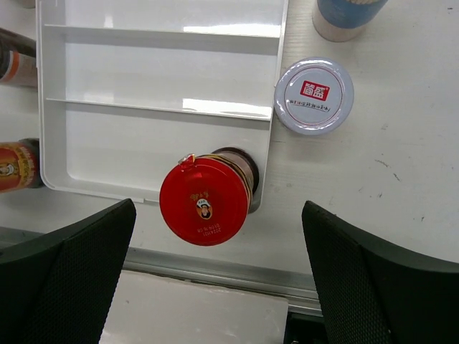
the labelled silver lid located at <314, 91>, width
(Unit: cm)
6.0 centimetres
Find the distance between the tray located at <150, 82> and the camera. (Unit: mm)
331 millimetres
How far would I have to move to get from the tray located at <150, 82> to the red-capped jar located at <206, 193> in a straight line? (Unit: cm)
19.9 centimetres
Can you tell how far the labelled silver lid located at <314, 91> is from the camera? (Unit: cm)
21.8 centimetres
